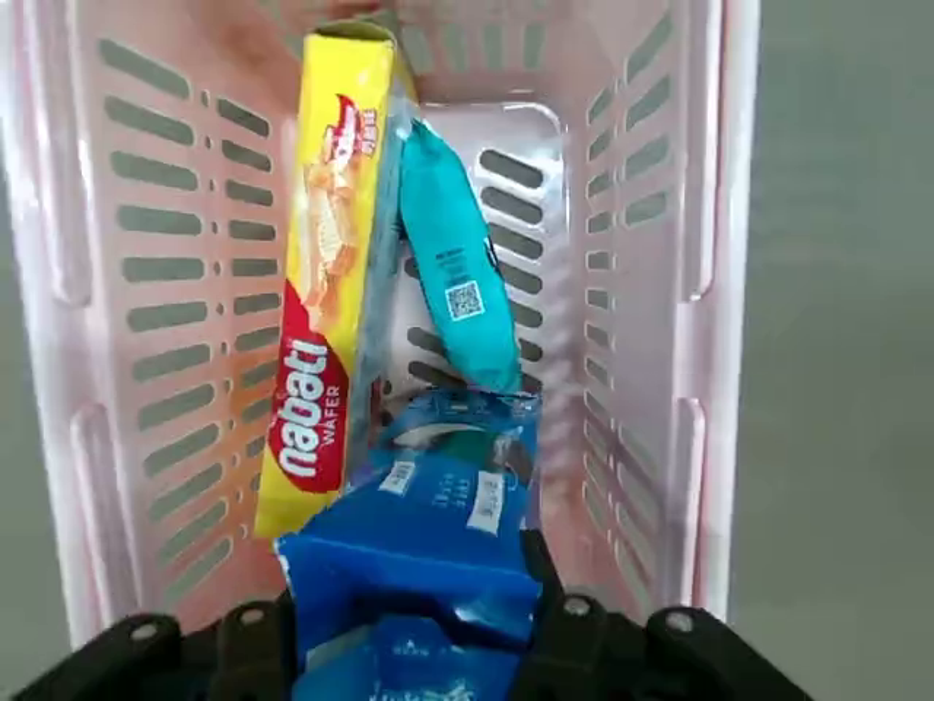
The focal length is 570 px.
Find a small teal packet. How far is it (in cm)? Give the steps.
Location: (454, 279)
Edge pixels: (413, 122), (495, 392)
Size in the image = √((495 − 413)² + (392 − 122)²) = 282 px
Physical size ≈ 12.4 cm
Distance from the camera = focal length × physical size ÷ size in the image = 570 × 12.4 ÷ 282 = 25.1 cm
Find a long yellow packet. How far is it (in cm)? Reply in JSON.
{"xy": [333, 323], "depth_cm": 21.1}
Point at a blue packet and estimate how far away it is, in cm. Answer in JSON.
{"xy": [425, 561], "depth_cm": 12.1}
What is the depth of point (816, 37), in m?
0.276
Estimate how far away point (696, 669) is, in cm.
8.8
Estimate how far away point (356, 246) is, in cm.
20.9
